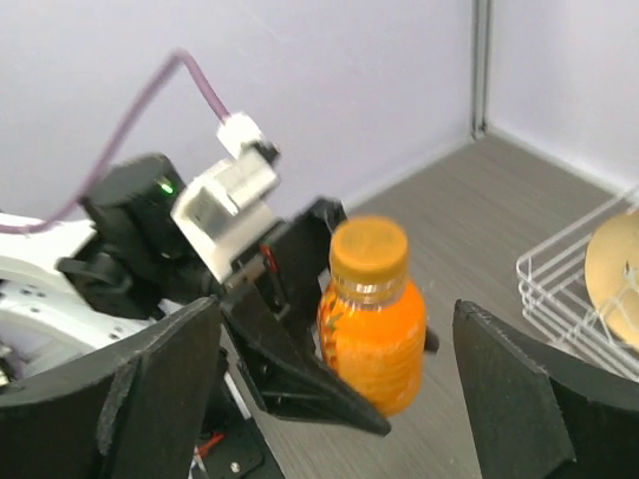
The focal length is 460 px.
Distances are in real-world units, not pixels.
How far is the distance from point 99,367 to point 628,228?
588mm

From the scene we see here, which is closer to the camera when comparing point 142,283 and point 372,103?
point 142,283

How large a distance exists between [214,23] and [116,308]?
1.531 ft

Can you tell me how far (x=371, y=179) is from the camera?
97.8 cm

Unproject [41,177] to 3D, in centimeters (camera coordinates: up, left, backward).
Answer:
(8.6, 38.9, -66.7)

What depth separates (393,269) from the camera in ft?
0.73

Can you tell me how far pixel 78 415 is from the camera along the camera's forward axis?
7.3 cm

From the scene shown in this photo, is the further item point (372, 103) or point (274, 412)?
point (372, 103)

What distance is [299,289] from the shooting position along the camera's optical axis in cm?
30.3

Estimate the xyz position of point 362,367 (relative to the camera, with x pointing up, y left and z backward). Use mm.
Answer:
(-70, -23, -249)

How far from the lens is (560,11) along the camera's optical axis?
75.4 centimetres

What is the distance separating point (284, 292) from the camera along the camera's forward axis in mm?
295

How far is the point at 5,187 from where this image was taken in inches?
25.62

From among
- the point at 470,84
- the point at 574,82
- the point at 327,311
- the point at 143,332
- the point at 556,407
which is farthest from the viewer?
the point at 470,84

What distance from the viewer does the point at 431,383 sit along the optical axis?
1.980 feet

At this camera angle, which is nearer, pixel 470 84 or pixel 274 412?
pixel 274 412

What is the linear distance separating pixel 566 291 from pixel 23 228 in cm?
66.2

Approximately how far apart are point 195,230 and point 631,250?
0.52 metres

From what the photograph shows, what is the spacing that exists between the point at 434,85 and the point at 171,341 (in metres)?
0.92

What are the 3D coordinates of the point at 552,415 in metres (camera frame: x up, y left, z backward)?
(-0.030, -0.040, -0.076)

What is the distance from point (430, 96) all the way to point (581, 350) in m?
0.57

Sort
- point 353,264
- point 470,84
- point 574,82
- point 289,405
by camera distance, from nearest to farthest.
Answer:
point 353,264
point 289,405
point 574,82
point 470,84

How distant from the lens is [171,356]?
112 millimetres
